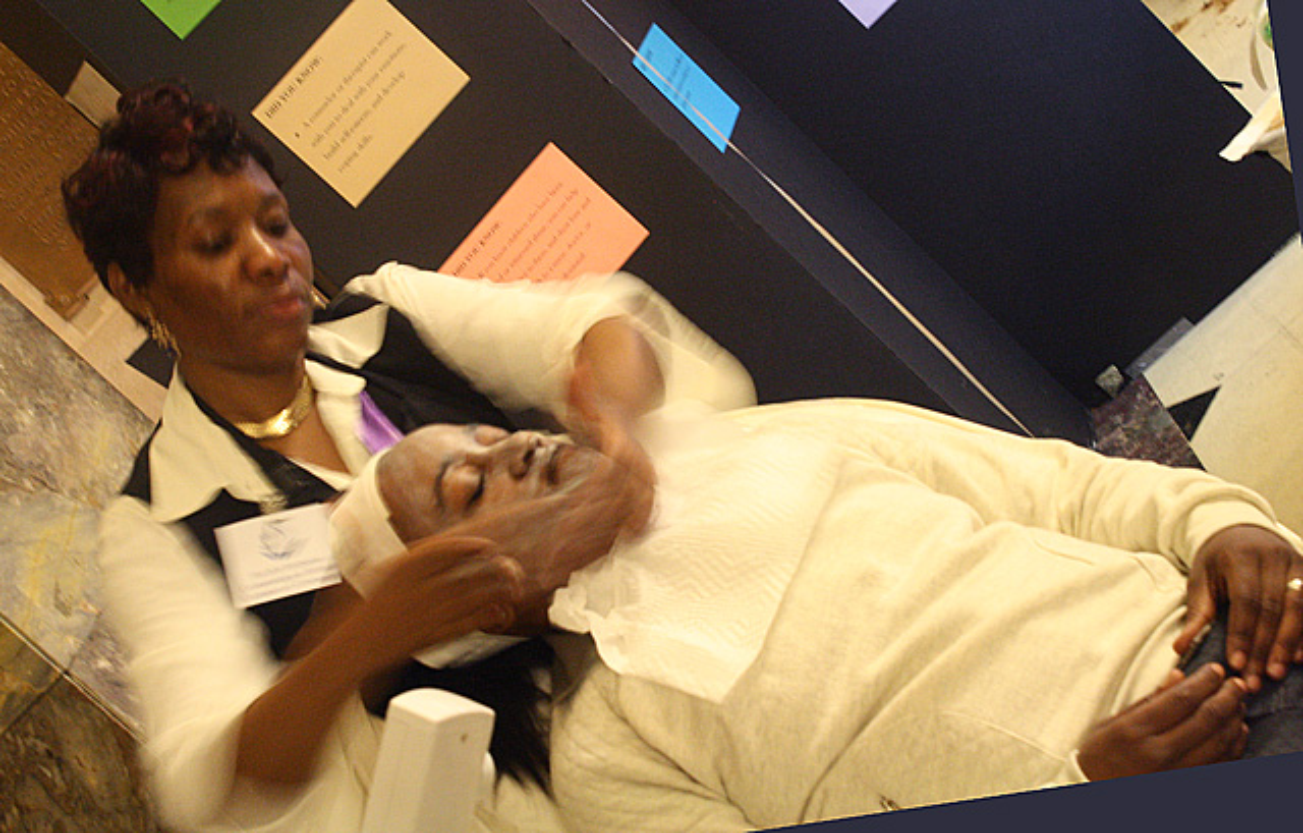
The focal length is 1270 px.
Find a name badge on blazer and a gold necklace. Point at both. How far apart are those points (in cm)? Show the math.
Name badge on blazer: pixel (277, 554), depth ≈ 110.1 cm
Gold necklace: pixel (281, 418), depth ≈ 115.7 cm
Gap across the image ≈ 11.9 cm
Depth gap = 115.7 - 110.1 = 5.6 cm
Total distance = √(gap across the image² + depth gap²) = √(11.9² + 5.6²) = 13.2 cm
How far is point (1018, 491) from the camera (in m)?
1.19
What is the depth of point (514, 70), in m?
1.41
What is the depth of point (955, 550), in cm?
110.5
